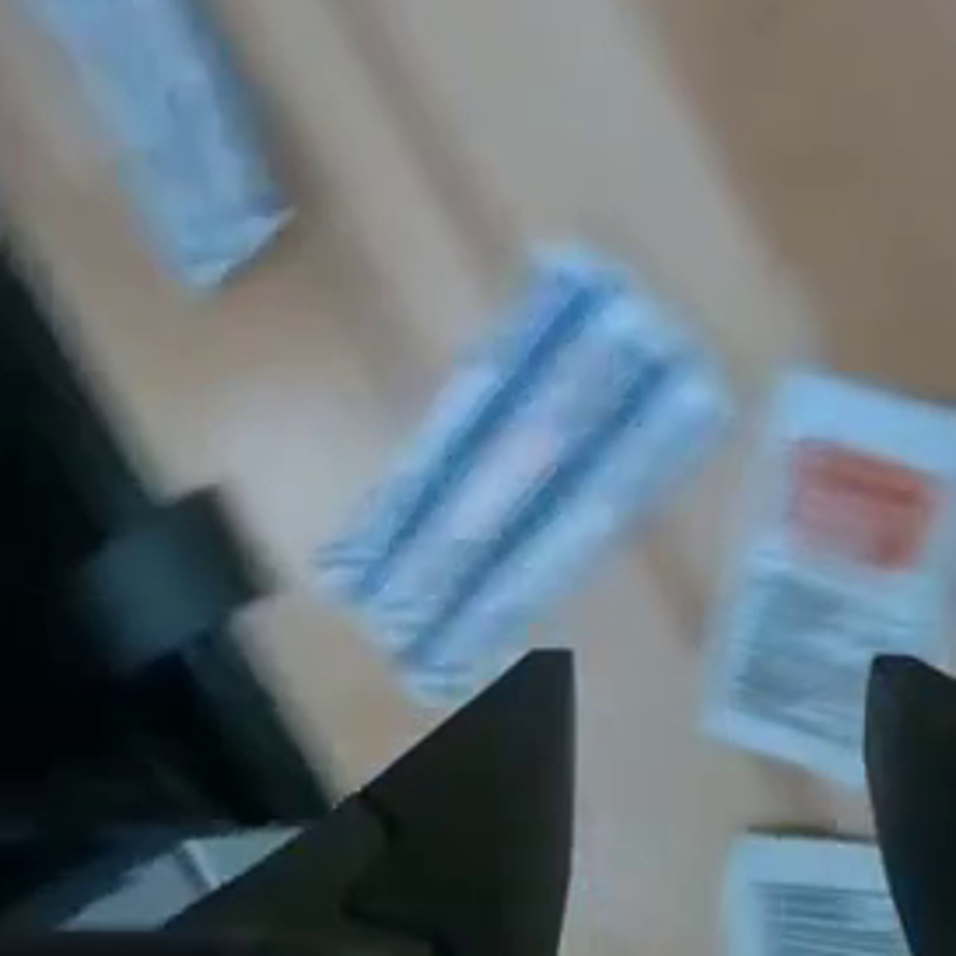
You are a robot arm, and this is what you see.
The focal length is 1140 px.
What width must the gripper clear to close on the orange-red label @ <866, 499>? 1.9 centimetres.
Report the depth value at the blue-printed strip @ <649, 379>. 16.9 centimetres.
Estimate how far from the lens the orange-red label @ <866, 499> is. 15.7 centimetres.
